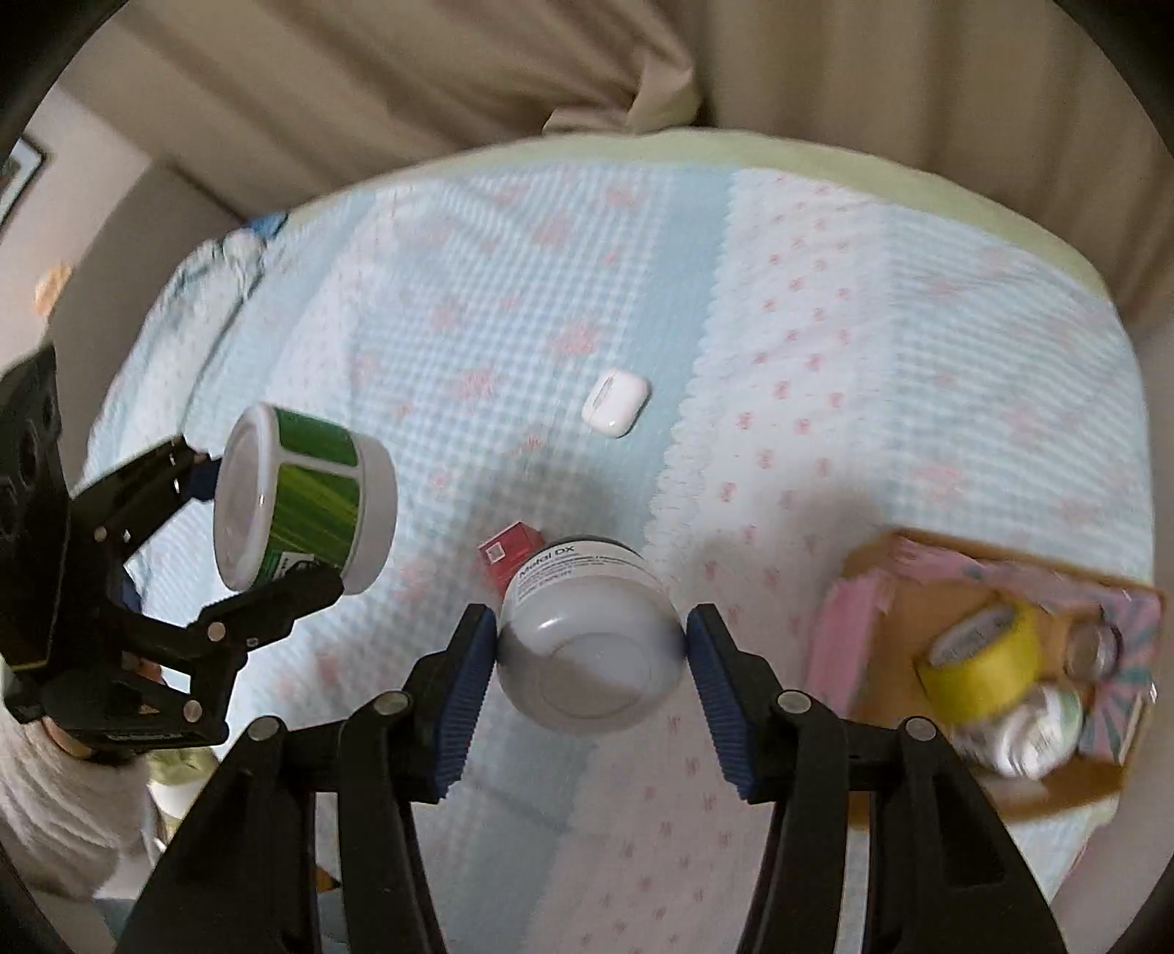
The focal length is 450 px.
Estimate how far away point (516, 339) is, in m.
0.424
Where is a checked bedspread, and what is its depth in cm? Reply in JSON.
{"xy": [844, 368], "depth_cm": 32.4}
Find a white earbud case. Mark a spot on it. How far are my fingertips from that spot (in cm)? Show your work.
Where the fingertips would meet: at (592, 624), depth ≈ 12.9 cm
White earbud case: at (615, 402), depth ≈ 36.1 cm
Forward = object depth - fingertip depth = 36.1 - 12.9 = 23.2 cm
Right of the fingertips ≈ 2.1 cm
Down from the fingertips ≈ -11.7 cm
Total distance = √(forward² + right² + down²) = √(23.2² + 2.1² + (-11.7)²) = 26.1 cm
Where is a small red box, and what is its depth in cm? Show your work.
Position in the image: (508, 552)
Opposite edges: (489, 574), (528, 526)
Apparent size = √((528 - 489)² + (574 - 526)²) = 62 px
Physical size ≈ 4.8 cm
Distance from the camera = focal length × physical size / apparent size = 450 × 4.8 / 62 = 34.8 cm
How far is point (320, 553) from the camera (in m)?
0.124
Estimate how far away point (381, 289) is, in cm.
51.2
